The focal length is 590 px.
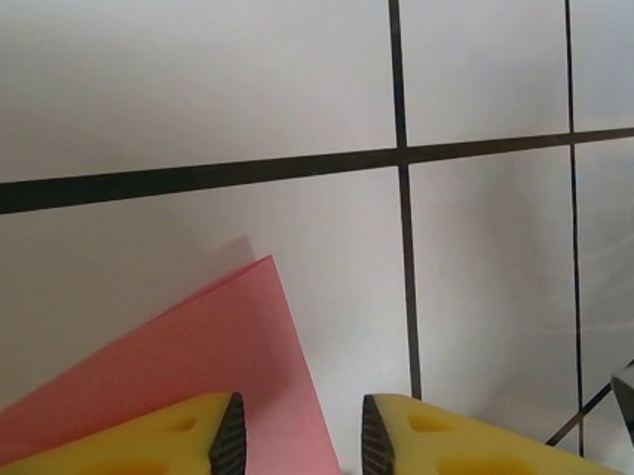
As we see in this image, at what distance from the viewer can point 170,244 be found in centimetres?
9.2

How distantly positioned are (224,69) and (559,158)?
0.139 m

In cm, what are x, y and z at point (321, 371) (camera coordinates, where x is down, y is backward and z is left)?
(2.7, -11.8, -0.1)

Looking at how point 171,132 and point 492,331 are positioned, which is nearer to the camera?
point 171,132

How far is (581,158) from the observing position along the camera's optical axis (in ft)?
0.694

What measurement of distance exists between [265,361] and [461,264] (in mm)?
68

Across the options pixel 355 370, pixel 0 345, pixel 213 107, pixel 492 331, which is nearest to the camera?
pixel 0 345

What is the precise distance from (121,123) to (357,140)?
0.053m

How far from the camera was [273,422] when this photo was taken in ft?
0.360

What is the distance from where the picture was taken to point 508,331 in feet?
0.577

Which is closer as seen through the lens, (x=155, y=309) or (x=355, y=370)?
(x=155, y=309)

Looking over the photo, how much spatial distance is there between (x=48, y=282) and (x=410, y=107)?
89 mm

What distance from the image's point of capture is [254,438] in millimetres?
106

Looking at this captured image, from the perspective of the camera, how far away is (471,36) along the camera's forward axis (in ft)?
0.505

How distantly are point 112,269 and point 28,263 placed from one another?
0.012 metres

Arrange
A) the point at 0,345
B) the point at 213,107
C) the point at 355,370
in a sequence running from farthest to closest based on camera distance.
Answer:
1. the point at 355,370
2. the point at 213,107
3. the point at 0,345

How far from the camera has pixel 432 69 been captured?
0.464ft

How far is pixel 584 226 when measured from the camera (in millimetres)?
216

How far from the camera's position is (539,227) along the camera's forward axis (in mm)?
188

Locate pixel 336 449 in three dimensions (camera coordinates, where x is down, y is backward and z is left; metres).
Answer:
(0.043, -0.123, -0.004)

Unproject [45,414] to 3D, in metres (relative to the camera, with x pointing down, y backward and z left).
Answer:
(0.024, -0.079, 0.037)

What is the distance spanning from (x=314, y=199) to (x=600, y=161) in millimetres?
157

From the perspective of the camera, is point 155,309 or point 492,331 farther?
point 492,331
